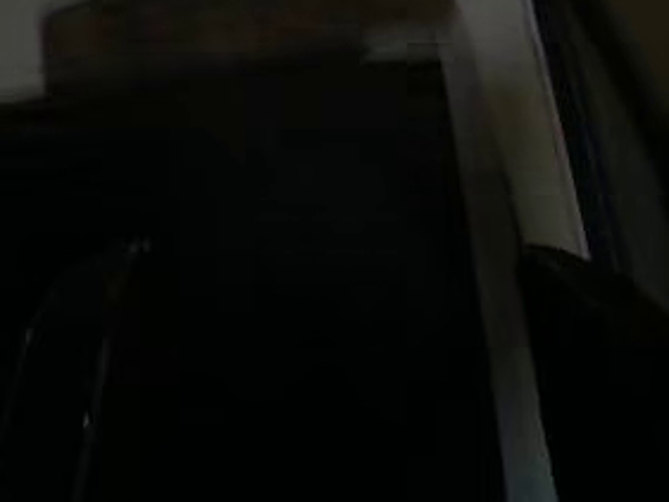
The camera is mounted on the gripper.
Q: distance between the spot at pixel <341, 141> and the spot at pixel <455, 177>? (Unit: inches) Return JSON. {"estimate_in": 4.1}
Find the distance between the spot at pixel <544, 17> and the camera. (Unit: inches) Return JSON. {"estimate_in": 34.1}
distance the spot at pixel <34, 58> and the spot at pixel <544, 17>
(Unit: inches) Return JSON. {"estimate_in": 19.3}
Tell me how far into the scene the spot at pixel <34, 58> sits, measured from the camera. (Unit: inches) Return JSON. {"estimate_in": 36.6}
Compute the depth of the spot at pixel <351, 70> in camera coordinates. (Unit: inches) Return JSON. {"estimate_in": 34.4}
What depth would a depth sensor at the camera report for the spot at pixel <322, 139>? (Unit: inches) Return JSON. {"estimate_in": 33.8}
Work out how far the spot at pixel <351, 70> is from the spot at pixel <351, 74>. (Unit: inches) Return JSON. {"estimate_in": 0.2}
